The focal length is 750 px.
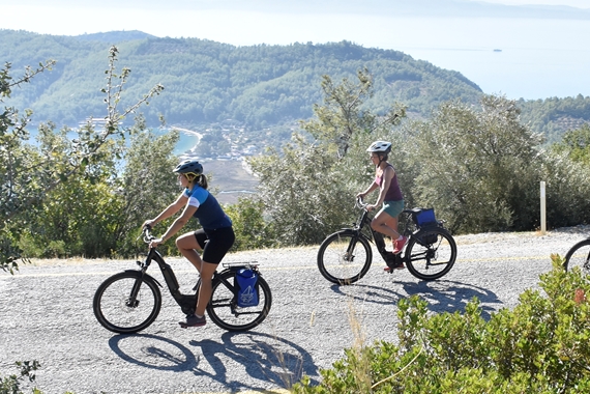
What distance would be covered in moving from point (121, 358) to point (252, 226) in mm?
19314

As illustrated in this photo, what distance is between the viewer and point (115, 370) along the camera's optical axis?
782cm

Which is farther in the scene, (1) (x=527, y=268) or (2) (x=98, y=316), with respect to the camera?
(1) (x=527, y=268)

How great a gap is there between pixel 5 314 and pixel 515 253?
792cm

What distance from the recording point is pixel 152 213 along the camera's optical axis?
26.7 meters

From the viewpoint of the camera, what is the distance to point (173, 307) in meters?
9.83

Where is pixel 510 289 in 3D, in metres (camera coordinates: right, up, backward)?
(3.05, -1.31, -10.30)

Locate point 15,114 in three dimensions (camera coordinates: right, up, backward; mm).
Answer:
(-1609, 476, -4677)

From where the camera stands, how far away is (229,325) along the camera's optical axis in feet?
29.3

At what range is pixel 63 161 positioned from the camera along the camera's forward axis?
426cm

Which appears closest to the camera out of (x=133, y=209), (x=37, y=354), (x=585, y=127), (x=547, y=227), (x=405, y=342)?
(x=405, y=342)

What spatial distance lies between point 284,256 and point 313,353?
5.38m

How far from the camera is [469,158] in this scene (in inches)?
898

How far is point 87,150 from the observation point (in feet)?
14.5

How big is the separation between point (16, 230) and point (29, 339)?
5180mm

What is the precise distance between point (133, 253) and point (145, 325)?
847cm

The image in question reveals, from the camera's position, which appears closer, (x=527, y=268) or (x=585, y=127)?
(x=527, y=268)

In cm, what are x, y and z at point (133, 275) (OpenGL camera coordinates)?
(-181, -90, -888)

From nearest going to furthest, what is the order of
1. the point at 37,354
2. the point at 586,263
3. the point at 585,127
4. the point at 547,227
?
the point at 37,354
the point at 586,263
the point at 547,227
the point at 585,127

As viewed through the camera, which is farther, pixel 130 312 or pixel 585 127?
pixel 585 127

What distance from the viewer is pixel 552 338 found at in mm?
4905

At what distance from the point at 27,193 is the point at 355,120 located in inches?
2071

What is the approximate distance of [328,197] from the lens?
26.6 metres
